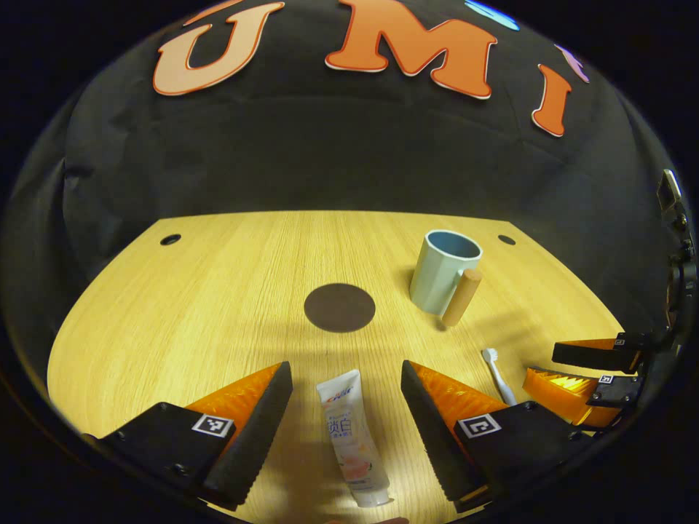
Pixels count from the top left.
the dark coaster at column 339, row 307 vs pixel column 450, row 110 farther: pixel column 450, row 110
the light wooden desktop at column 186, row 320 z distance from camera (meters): 0.206
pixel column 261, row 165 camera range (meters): 0.376
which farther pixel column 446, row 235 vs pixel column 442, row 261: pixel column 446, row 235
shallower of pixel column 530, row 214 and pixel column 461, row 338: pixel column 461, row 338
